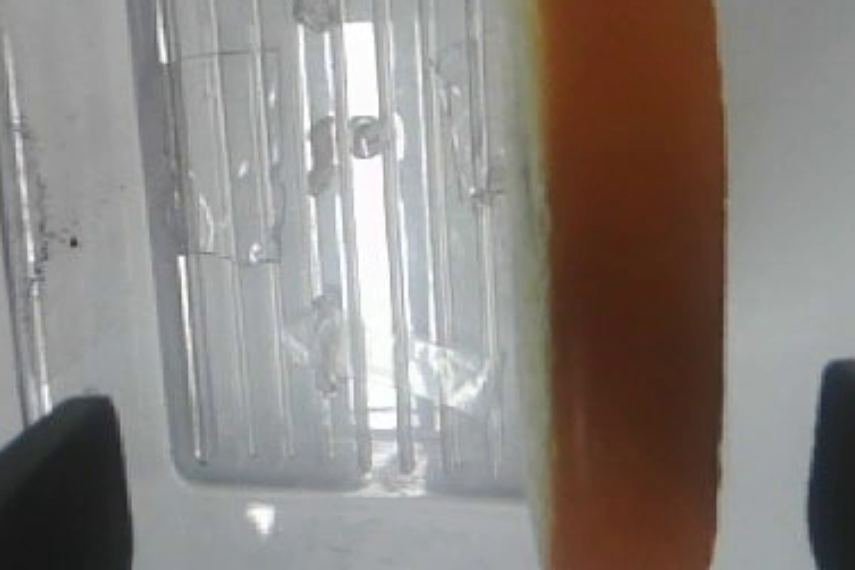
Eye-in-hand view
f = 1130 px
Report the horizontal and vertical correction that brings the gripper in line with the bread slice at pixel (618, 232). (Unit: m) Count right and up as positive.
Answer:
+0.018, +0.024
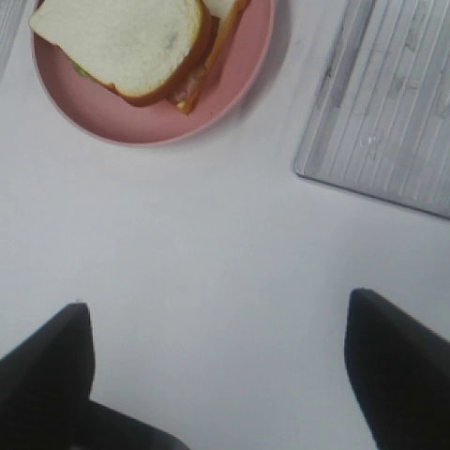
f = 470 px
Report the horizontal and vertical correction that brings the gripper in line with the sandwich at pixel (129, 38). (Unit: m) Positive means right and up.
Answer:
-0.055, +0.065
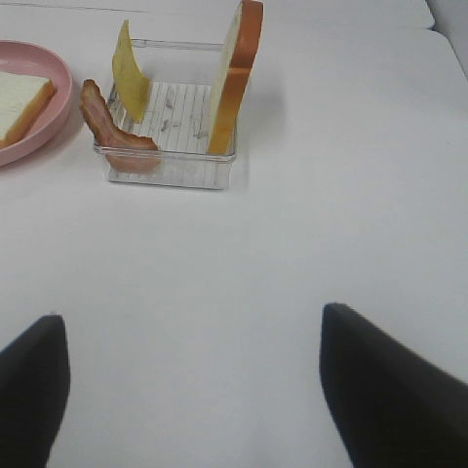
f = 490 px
Report the horizontal and vertical correction that brings the gripper in line with the upright bread slice at pixel (230, 88). (Unit: m) Use signs: + is right and up.
Answer:
+0.045, +0.024
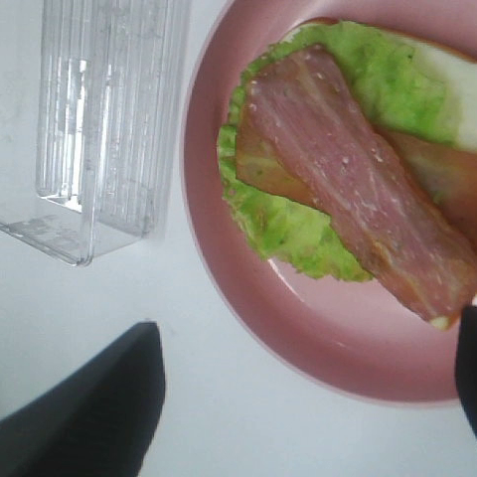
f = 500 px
Report the horizontal and vertical correction that brings the gripper in line with the pink plate at pixel (380, 373). (Unit: m) Count right and up as positive.
Answer:
+0.039, -0.076
